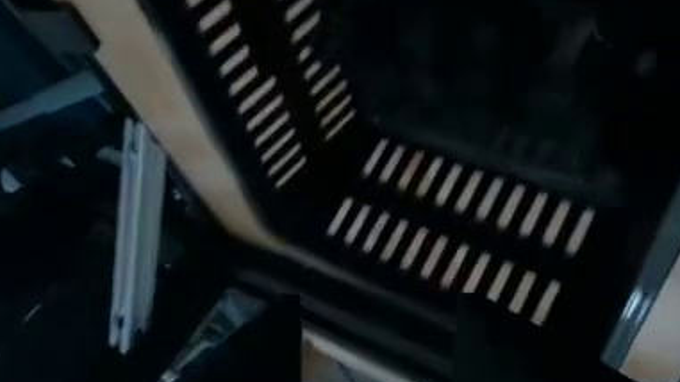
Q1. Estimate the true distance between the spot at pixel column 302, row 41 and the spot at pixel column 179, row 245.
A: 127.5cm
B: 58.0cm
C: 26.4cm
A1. C

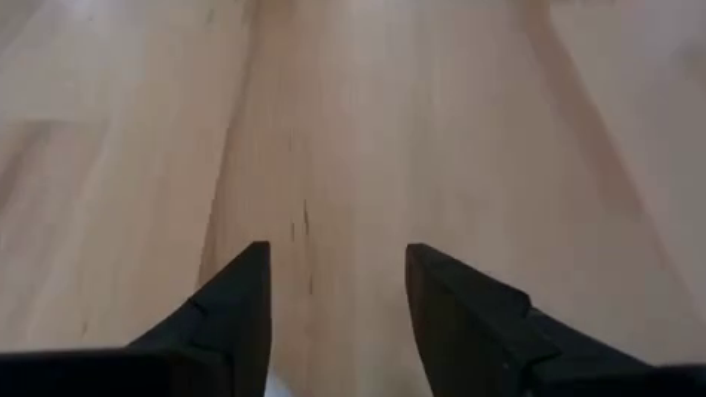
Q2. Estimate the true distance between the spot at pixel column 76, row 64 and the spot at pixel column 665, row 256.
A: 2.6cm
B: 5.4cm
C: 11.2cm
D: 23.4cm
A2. D

